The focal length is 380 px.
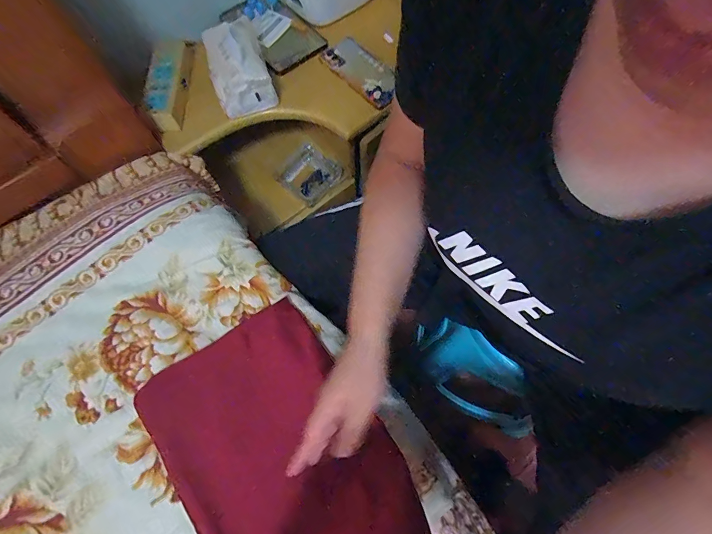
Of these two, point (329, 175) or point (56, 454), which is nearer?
point (56, 454)

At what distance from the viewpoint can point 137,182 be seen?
1.810ft

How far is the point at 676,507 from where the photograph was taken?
0.239m

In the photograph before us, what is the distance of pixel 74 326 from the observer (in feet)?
1.549

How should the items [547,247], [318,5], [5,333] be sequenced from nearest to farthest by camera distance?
1. [547,247]
2. [5,333]
3. [318,5]

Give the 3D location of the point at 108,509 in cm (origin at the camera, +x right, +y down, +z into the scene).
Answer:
(-26.7, 26.2, 40.6)

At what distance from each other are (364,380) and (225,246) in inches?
10.70

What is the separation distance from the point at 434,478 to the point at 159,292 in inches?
15.94

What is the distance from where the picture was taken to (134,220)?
1.669 feet

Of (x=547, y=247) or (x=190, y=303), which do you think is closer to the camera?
(x=547, y=247)

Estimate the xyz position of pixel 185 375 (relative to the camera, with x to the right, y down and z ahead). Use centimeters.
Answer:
(-19.8, 12.6, 43.8)

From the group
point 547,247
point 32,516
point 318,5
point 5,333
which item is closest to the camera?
point 547,247

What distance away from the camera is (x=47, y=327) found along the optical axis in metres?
0.467

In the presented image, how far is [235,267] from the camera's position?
1.618 feet

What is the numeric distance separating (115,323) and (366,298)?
0.327 meters

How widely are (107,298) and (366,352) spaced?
352 millimetres

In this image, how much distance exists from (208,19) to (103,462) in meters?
0.738

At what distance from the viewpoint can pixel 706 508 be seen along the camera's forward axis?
0.229 metres

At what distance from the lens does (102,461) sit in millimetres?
420

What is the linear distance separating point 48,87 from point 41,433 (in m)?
0.445

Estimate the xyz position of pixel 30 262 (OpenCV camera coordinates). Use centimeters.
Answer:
(-42.4, -0.6, 49.1)

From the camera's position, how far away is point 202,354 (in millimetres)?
451

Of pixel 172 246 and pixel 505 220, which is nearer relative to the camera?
pixel 505 220
